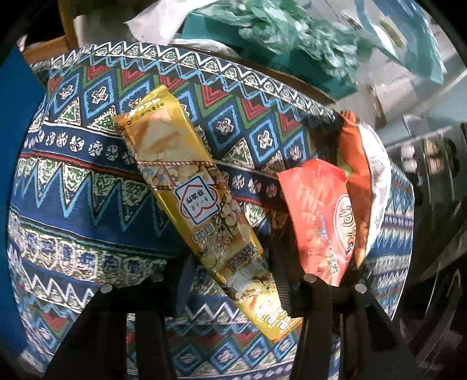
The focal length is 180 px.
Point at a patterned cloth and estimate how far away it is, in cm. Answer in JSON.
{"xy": [86, 223], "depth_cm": 9.0}
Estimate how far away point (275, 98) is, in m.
0.140
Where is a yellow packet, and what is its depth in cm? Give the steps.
Position in the image: (182, 174)
Endpoints: (181, 235), (237, 202)
Size in the image = sqrt((237 - 181)^2 + (235 - 202)^2) = 65 px
Real size ≈ 3.7 cm
Depth = focal length * real size / size in the image = 180 * 3.7 / 65 = 10.2 cm
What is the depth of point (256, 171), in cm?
14.6
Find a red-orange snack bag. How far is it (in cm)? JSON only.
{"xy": [315, 190], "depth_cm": 12.3}
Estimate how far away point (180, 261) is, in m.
0.089
